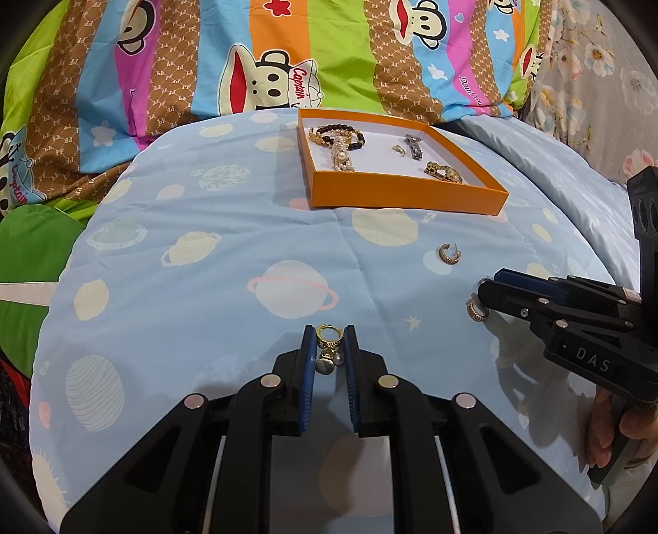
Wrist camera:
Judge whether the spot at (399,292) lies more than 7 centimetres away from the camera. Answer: Yes.
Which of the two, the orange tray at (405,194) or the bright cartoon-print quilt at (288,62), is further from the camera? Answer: I'd go with the bright cartoon-print quilt.
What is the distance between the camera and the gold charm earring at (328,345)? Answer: Roughly 12.1 centimetres from the viewpoint.
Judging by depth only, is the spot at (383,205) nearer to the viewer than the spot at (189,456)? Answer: No.
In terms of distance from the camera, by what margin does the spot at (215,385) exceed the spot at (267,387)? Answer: The spot at (215,385) is 3.1 centimetres farther back.
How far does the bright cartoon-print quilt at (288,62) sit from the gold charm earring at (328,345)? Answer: Around 54.5 centimetres, point to point.
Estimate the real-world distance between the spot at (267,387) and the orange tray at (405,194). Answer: It comes to 18.1 centimetres.
